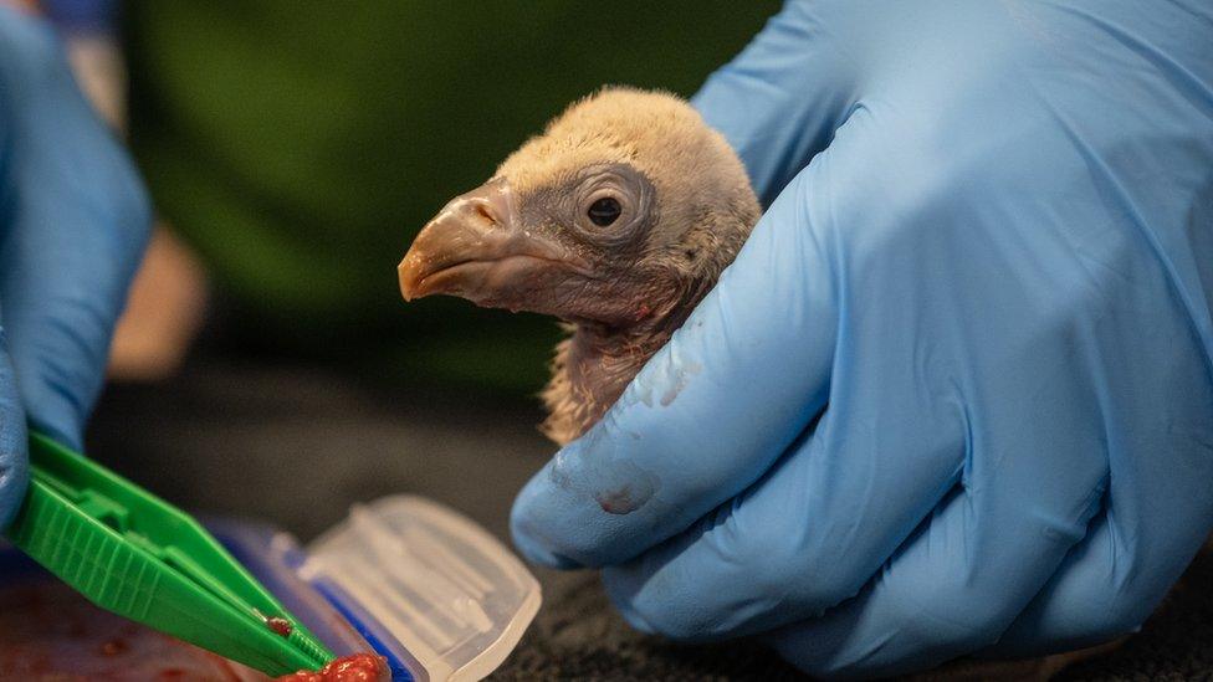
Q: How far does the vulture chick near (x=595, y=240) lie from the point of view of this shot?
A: Roughly 25.5 cm.
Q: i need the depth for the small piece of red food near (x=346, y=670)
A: Roughly 23.9 cm.
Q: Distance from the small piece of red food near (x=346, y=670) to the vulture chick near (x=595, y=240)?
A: Roughly 7.4 cm.
